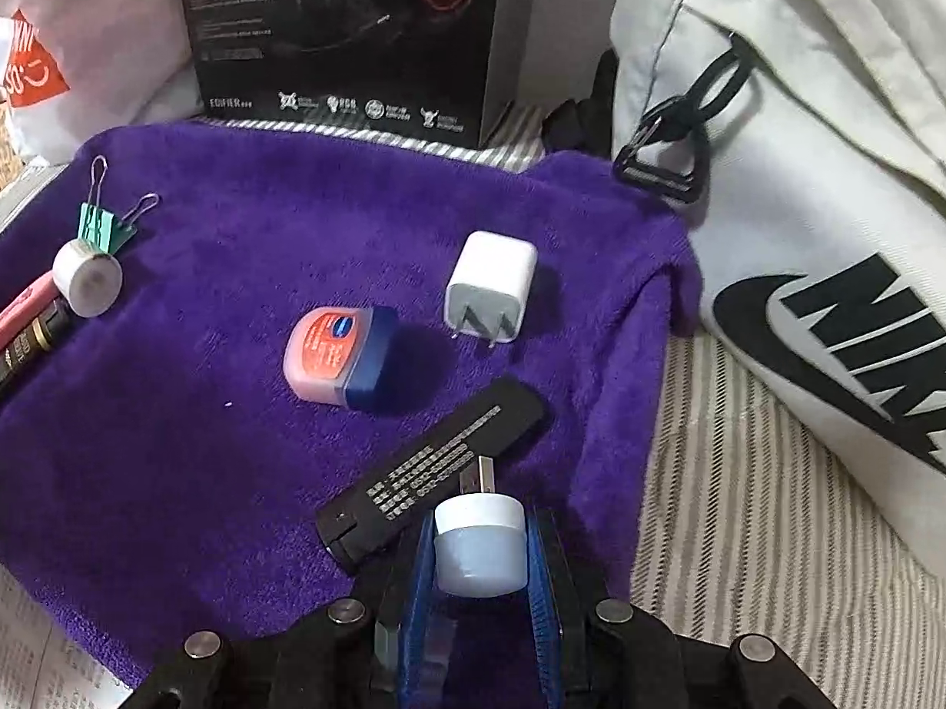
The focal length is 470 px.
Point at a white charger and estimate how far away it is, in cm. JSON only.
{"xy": [489, 284], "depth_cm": 15.4}
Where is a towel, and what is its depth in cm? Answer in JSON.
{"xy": [201, 455], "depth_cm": 13.9}
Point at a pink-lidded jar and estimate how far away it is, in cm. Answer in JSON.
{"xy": [336, 357], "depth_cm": 14.0}
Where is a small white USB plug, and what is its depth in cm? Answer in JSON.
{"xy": [476, 542], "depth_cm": 10.5}
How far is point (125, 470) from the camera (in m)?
0.13
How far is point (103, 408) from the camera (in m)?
0.14
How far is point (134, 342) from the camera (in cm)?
15.8
